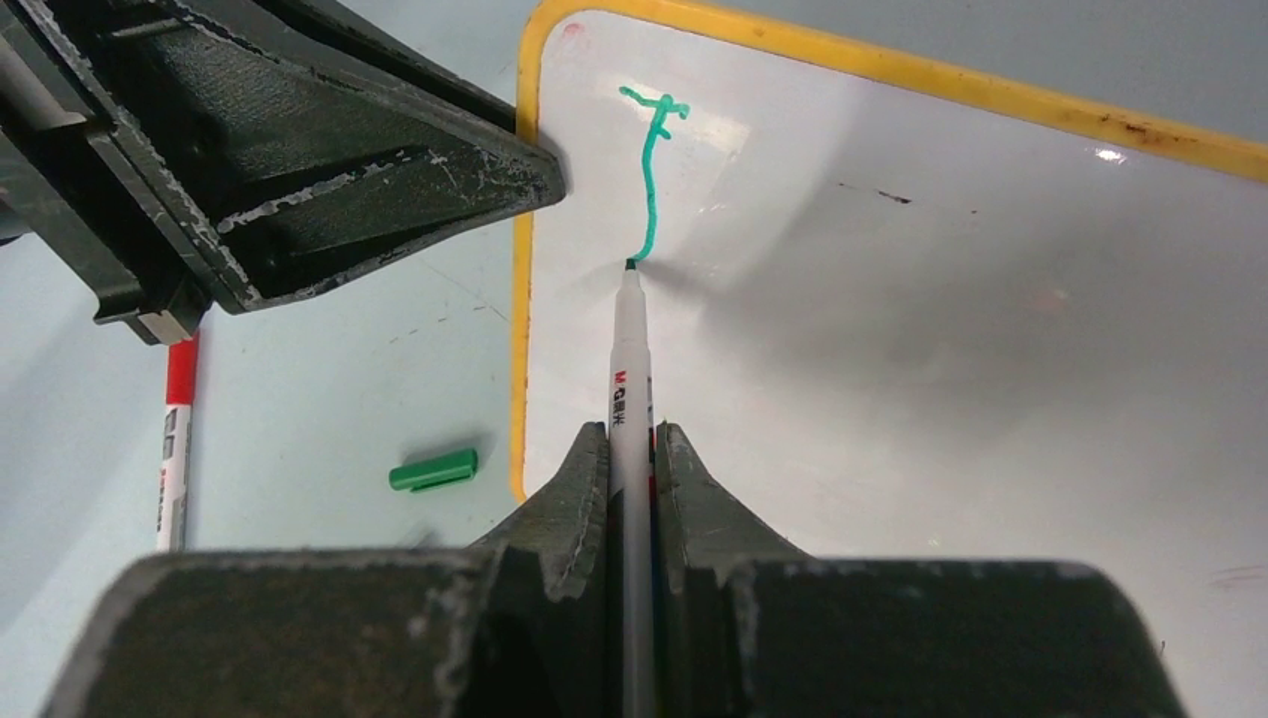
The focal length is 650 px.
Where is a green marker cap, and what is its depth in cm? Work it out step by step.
Location: (446, 470)
Endpoints: (389, 483), (477, 461)
Apparent span = √((477 − 389)² + (483 − 461)²) = 91 px
Actual span ≈ 4.3 cm
Depth = focal length × actual span ÷ apparent span = 650 × 4.3 ÷ 91 = 30.7 cm
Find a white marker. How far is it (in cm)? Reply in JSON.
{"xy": [631, 355], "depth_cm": 15.1}
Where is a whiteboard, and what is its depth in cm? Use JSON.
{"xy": [957, 284], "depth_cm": 15.4}
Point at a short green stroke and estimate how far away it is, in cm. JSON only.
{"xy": [663, 105], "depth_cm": 15.2}
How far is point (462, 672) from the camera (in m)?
0.031
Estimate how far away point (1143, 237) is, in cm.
13.5
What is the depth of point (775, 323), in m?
0.178
